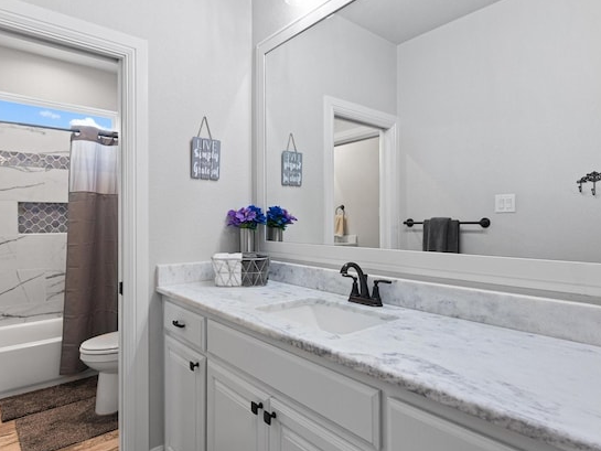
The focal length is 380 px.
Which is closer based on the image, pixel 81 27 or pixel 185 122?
pixel 81 27

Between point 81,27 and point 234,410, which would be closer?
point 234,410

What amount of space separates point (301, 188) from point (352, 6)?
33.7 inches

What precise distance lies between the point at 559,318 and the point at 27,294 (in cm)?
353

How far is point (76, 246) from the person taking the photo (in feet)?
9.17

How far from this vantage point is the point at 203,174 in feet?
6.51

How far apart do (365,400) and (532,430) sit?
35cm

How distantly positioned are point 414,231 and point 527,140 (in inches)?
18.7

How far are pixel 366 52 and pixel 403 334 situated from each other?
120cm

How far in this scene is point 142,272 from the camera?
70.1 inches

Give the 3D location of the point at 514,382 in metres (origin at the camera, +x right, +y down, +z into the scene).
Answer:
(0.41, 0.30, 0.74)

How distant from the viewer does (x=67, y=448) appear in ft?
6.41

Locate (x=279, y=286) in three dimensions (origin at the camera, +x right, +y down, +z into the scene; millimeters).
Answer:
(-106, 300, 1865)

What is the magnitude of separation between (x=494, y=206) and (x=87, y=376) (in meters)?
3.00

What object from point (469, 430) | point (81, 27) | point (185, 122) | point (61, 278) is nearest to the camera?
point (469, 430)

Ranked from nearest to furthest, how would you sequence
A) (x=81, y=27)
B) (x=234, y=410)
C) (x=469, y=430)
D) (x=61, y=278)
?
(x=469, y=430), (x=234, y=410), (x=81, y=27), (x=61, y=278)

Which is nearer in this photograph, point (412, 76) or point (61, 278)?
point (412, 76)

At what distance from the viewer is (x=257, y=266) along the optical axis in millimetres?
1833

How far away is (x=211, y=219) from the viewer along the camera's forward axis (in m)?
2.03

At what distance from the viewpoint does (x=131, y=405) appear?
1.75m

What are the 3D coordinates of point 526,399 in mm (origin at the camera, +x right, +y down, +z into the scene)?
(391, 302, 667)

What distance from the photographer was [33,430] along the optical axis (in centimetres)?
209

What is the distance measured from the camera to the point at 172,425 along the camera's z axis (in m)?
1.73
